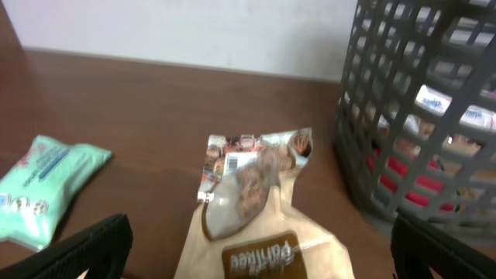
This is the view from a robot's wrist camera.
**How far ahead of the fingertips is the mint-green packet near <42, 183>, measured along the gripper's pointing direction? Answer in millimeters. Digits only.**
132

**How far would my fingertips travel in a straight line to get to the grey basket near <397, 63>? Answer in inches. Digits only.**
8

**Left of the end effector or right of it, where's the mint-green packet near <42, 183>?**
left

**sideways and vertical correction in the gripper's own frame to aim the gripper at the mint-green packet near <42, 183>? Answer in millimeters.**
left: 206, down: 75

